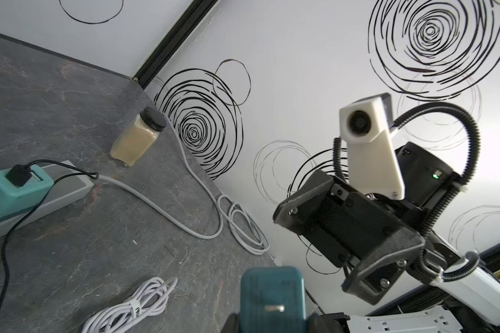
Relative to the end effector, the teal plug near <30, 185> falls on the left.
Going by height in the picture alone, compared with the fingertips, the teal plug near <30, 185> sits higher.
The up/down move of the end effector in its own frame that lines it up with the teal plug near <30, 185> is 2 mm up.
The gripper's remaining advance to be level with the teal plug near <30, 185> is 120 mm.
